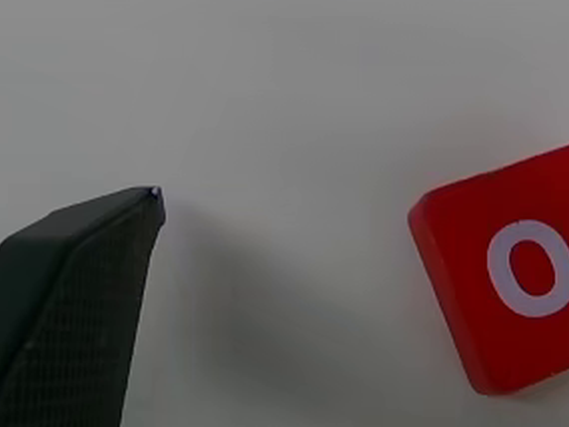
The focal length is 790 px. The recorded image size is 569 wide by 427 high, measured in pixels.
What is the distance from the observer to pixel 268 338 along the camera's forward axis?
0.121 metres

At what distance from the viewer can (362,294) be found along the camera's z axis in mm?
124

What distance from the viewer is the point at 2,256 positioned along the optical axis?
77 mm

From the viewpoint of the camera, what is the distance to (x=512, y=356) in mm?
113

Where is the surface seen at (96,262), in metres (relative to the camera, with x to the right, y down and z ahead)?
(-0.019, 0.005, 0.082)

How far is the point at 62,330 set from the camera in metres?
0.073

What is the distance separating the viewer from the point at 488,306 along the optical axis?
4.52 inches

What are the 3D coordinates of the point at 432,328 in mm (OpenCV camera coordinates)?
(23, 18, 123)

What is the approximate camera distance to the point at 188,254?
0.124 metres

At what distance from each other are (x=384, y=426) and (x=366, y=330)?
0.014 m

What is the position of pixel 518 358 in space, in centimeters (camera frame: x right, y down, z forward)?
(3.4, 2.1, 11.3)

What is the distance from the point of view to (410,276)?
4.91 inches

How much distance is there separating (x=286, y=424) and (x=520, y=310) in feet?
0.124

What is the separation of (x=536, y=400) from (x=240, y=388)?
45mm

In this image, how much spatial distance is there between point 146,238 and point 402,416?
0.158 ft

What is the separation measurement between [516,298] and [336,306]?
0.090 feet

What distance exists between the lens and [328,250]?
126 millimetres
